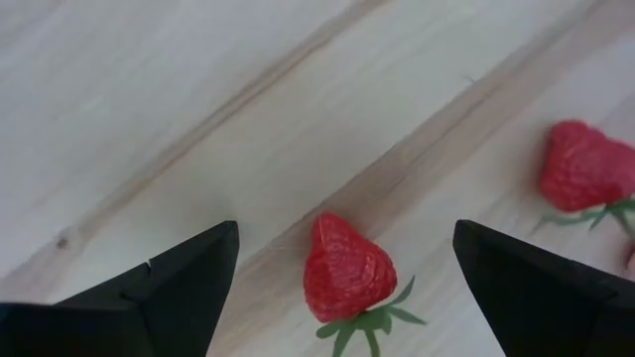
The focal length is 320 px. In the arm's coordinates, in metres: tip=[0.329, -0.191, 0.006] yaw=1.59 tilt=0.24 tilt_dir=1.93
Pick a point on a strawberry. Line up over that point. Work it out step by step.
Strawberry: pixel (344, 267)
Where the gripper would land: (349, 237)
Error right in the image ≈ -0.005 m
Error up in the image ≈ -0.004 m
Image right, in the arm's axes = (cos(yaw), sin(yaw)) = (cos(1.59), sin(1.59)) = (-0.019, 1.000)
Image up, in the arm's axes = (-sin(yaw), cos(yaw)) = (-1.000, -0.019)
Move = error right × image right + error up × image up = -0.005 × (-0.019, 1.000) + (-0.004) × (-1.000, -0.019) = (0.004, -0.005) m
Target = tip + move = (0.329, -0.191) + (0.004, -0.005) = (0.333, -0.196) m
Distance to move = √(0.004² + (-0.005)²) = 0.006 m
Lined up before moving (within 0.02 m)? 0.006 < 0.02, so yes
